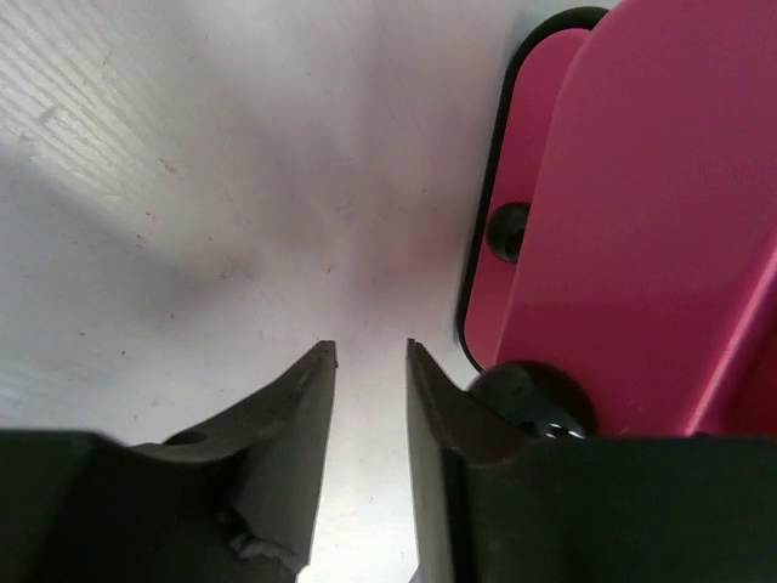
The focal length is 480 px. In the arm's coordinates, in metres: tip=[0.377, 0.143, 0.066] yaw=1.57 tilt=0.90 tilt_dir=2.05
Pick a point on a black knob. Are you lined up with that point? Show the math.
Black knob: at (534, 395)
Going straight down, the gripper lands at: (273, 298)
Error right in the picture ≈ -0.008 m (measured in the arm's xy plane; from this camera angle, the point appears right of the landing spot)
Error up in the picture ≈ 0.020 m (measured in the arm's xy plane; from this camera angle, the point appears below the landing spot)
Picture right, in the arm's axes = (cos(yaw), sin(yaw)) = (cos(1.57), sin(1.57)) = (0.001, 1.000)
Picture up, in the arm's axes = (-sin(yaw), cos(yaw)) = (-1.000, 0.001)
Move = error right × picture right + error up × picture up = -0.008 × (0.001, 1.000) + 0.020 × (-1.000, 0.001) = (-0.020, -0.008) m
Target = tip + move = (0.377, 0.143) + (-0.020, -0.008) = (0.357, 0.135) m
Distance to move = √((-0.020)² + (-0.008)²) = 0.022 m
Lined up (within 0.02 m)? 0.022 ≥ 0.02, so no
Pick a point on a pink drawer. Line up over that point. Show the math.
Pink drawer: at (644, 182)
Going straight down, the gripper lands at: (273, 298)
Error right in the picture ≈ 0.008 m
Error up in the picture ≈ 0.064 m
Picture right, in the arm's axes = (cos(yaw), sin(yaw)) = (cos(1.57), sin(1.57)) = (0.001, 1.000)
Picture up, in the arm's axes = (-sin(yaw), cos(yaw)) = (-1.000, 0.001)
Move = error right × picture right + error up × picture up = 0.008 × (0.001, 1.000) + 0.064 × (-1.000, 0.001) = (-0.064, 0.008) m
Target = tip + move = (0.377, 0.143) + (-0.064, 0.008) = (0.313, 0.151) m
Distance to move = √((-0.064)² + 0.008²) = 0.064 m
Already lined up (within 0.02 m)? 0.064 ≥ 0.02, so no
